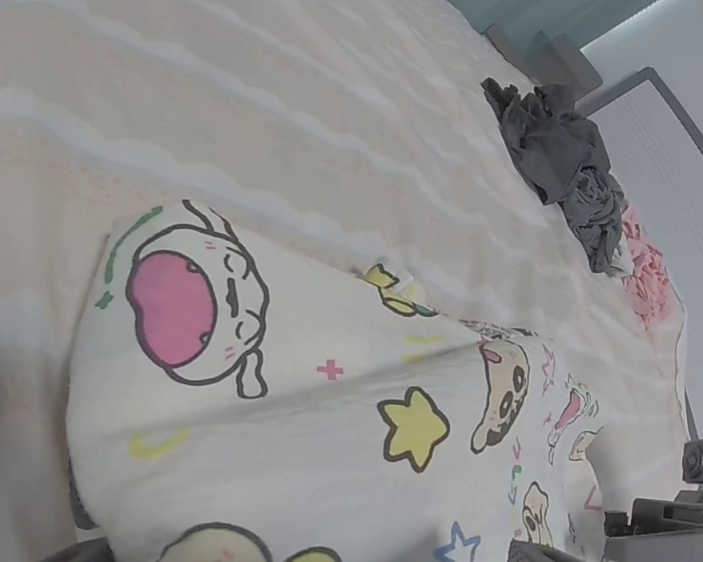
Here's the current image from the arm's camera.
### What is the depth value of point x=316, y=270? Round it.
approximately 13 centimetres

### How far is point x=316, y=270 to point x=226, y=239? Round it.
approximately 3 centimetres

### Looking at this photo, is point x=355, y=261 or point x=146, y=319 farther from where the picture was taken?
point x=355, y=261

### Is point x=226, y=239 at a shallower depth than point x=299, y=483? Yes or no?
no

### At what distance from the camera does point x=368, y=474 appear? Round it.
approximately 9 centimetres

